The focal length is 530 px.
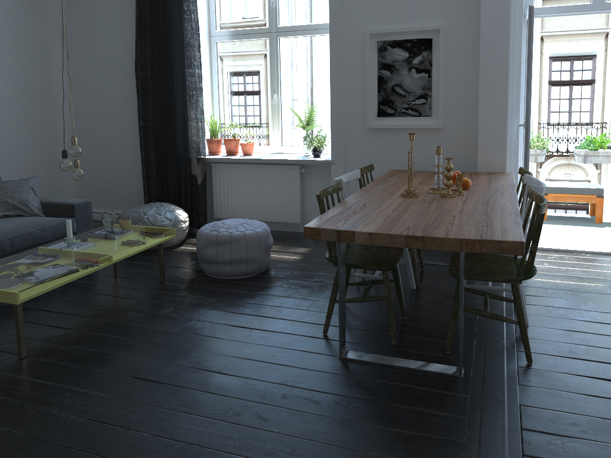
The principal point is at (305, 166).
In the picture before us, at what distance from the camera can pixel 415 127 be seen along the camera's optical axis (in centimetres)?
471

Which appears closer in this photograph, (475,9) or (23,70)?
(475,9)

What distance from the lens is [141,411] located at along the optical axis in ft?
7.54

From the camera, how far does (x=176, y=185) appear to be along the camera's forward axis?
5569 millimetres

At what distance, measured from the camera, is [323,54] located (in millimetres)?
5468

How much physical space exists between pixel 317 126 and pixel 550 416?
3652mm

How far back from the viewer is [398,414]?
88.5 inches

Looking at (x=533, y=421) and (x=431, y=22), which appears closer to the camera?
(x=533, y=421)

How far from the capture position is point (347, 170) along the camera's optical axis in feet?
16.5

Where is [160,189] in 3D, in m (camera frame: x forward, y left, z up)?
(5.63, 1.56, -0.25)

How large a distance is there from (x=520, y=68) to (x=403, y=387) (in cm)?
297

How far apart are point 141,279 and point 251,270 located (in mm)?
852

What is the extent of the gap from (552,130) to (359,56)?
8.71 meters

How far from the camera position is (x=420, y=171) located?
14.9 feet

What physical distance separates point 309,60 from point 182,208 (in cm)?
205

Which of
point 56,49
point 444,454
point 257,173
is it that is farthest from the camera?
point 56,49

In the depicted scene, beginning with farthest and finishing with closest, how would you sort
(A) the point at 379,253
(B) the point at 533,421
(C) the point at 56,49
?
(C) the point at 56,49 → (A) the point at 379,253 → (B) the point at 533,421

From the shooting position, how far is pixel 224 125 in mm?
5624

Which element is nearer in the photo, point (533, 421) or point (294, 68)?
point (533, 421)

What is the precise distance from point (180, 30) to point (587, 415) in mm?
4634

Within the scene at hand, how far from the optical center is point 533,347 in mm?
2812

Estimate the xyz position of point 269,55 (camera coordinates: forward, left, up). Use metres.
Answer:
(5.66, 0.38, 1.20)

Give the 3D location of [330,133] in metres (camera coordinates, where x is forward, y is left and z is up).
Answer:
(5.55, -0.26, 0.34)
